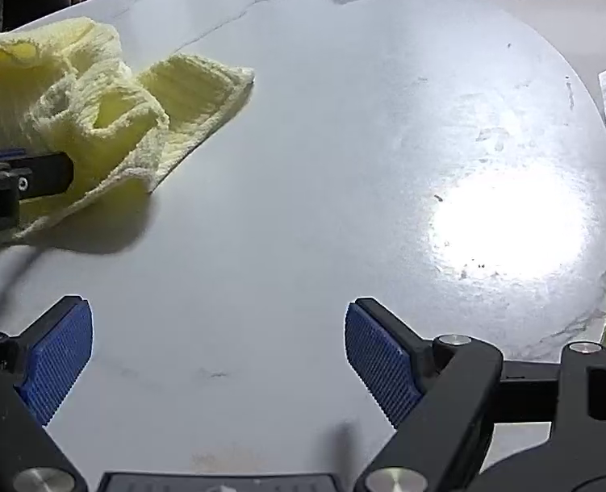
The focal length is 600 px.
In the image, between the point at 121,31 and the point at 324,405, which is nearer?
the point at 324,405

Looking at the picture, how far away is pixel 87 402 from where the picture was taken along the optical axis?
7.51 inches

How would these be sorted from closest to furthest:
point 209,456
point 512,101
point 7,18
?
point 209,456, point 512,101, point 7,18

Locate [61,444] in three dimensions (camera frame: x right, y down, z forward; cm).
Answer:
(-7.7, 6.8, 18.0)

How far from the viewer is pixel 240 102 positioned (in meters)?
0.319

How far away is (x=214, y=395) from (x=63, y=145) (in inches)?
5.33

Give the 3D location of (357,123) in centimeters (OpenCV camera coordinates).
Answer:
(2.7, -5.9, 28.5)

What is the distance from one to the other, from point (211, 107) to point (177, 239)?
0.092 m

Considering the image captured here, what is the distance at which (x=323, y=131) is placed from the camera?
28.4cm

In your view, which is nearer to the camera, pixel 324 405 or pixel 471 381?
pixel 471 381

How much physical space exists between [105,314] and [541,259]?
0.531 feet

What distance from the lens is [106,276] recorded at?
0.235 metres

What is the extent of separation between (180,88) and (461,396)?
26.0cm

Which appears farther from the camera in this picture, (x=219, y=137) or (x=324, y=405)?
(x=219, y=137)

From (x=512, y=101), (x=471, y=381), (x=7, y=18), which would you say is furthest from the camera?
(x=7, y=18)

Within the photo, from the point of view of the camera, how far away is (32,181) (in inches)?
8.66

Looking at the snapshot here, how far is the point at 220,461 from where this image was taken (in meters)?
0.170

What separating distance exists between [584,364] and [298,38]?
32.0 centimetres

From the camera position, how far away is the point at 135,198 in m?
0.267

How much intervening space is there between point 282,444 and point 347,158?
0.454 feet

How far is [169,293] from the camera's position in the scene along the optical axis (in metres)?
0.223

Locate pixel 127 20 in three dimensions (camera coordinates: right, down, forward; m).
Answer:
(-0.144, -0.186, 0.457)

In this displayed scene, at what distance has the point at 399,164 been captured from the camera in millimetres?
256
